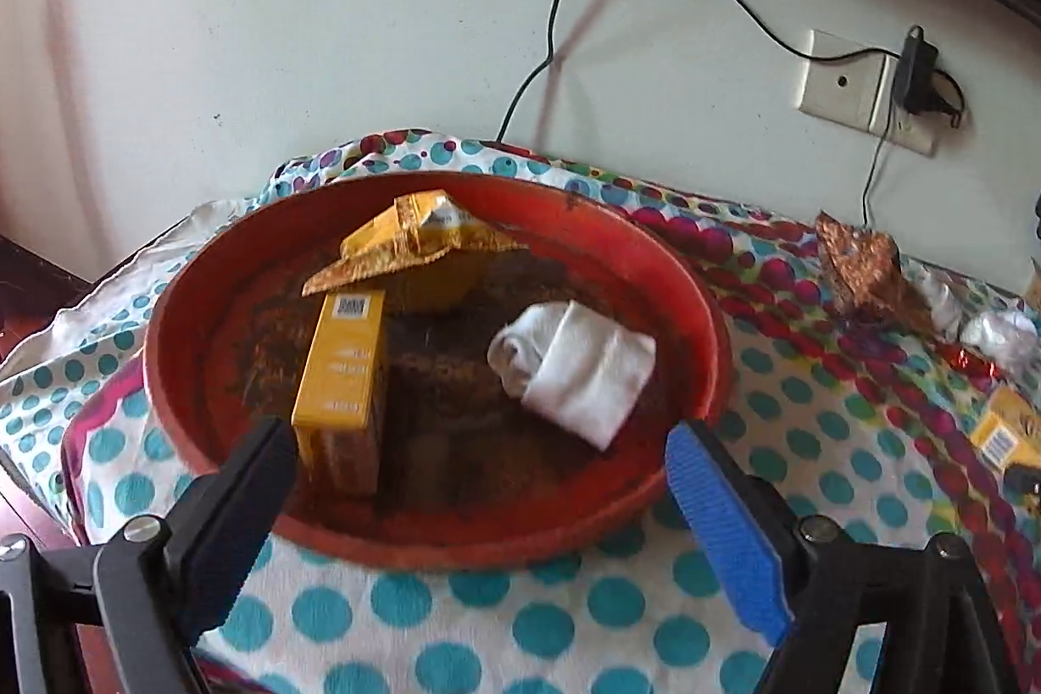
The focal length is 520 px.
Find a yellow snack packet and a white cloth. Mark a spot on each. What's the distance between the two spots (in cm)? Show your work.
Yellow snack packet: pixel (430, 252), depth ~ 27.5 cm
White cloth: pixel (571, 363), depth ~ 24.5 cm
Offset across the image ~ 8.9 cm
Depth offset = 27.5 - 24.5 = 3.0 cm
Total distance = sqrt(offset across the image**2 + depth offset**2) = sqrt(8.9**2 + 3.0**2) = 9.4 cm
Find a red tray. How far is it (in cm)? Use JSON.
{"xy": [481, 485], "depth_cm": 22.7}
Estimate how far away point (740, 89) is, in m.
0.453
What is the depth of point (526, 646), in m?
0.163
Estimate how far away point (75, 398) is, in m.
0.408
